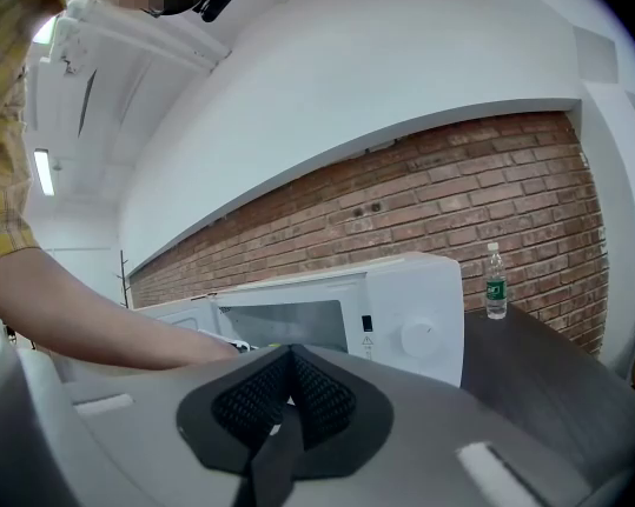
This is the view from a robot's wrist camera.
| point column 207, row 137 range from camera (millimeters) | 900 |
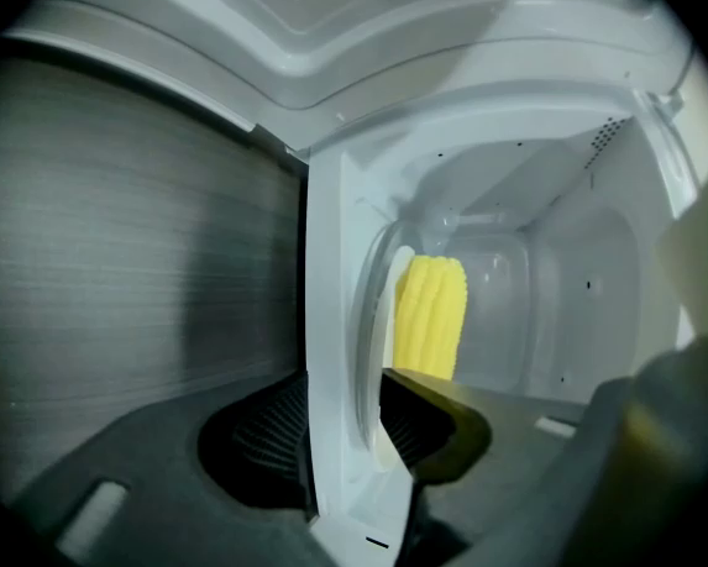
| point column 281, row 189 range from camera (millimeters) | 114 |
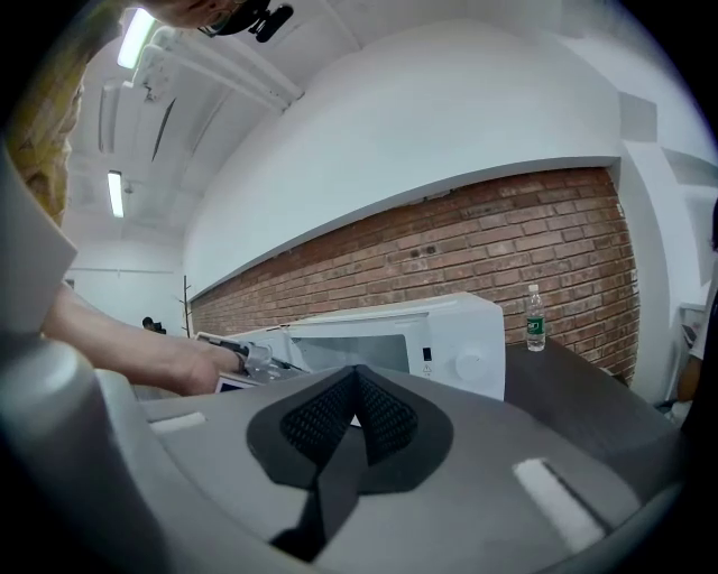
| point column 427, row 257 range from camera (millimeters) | 686 |
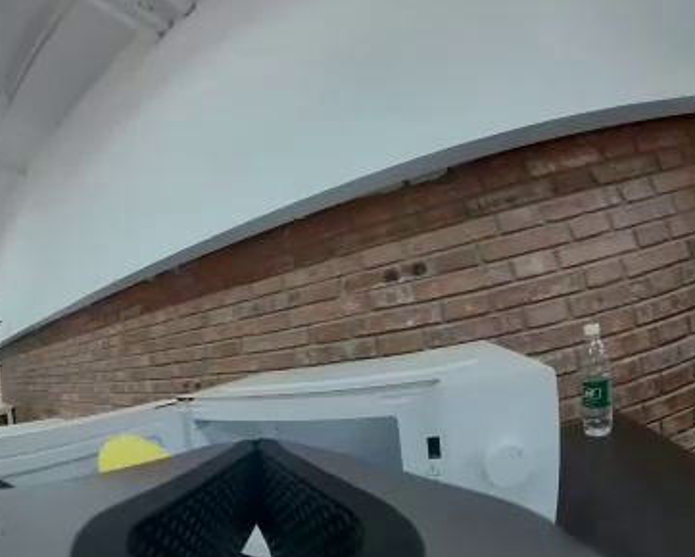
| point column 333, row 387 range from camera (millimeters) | 292 |
